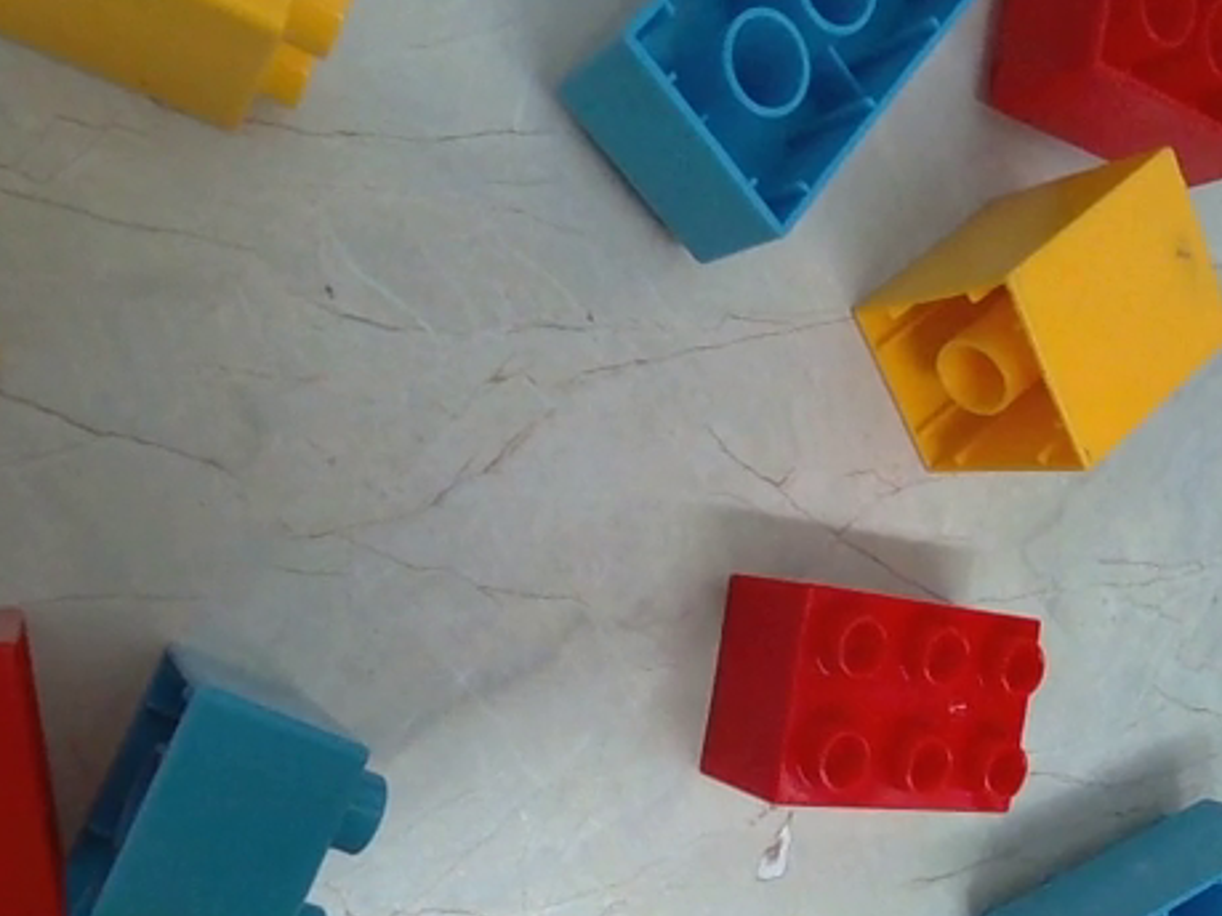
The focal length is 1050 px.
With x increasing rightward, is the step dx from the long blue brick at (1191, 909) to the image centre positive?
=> No
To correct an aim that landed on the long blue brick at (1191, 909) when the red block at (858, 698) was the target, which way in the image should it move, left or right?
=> Left
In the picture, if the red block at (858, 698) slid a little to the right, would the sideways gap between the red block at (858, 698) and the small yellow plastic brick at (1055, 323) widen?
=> No
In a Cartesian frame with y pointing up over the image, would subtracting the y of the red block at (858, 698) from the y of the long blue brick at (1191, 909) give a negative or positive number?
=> Negative
